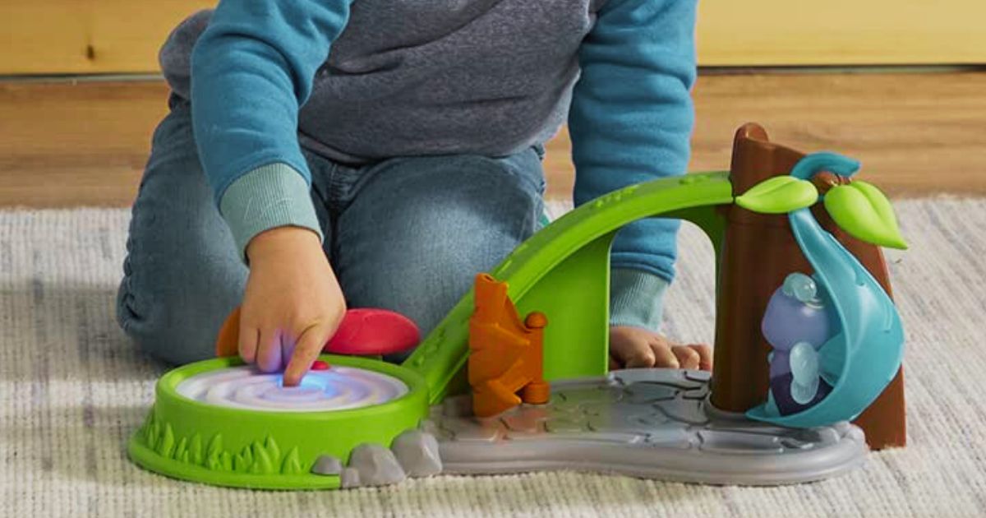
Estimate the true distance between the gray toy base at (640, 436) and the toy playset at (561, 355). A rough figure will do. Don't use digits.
thirteen centimetres
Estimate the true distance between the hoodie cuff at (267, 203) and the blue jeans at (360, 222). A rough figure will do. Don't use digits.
thirty centimetres
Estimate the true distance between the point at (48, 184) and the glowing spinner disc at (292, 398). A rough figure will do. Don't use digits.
eighty-three centimetres
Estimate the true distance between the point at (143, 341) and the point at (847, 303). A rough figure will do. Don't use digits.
fifty-five centimetres
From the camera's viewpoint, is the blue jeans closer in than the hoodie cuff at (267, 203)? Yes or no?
no
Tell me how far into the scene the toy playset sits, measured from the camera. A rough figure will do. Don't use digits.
one hundred seventy-six centimetres
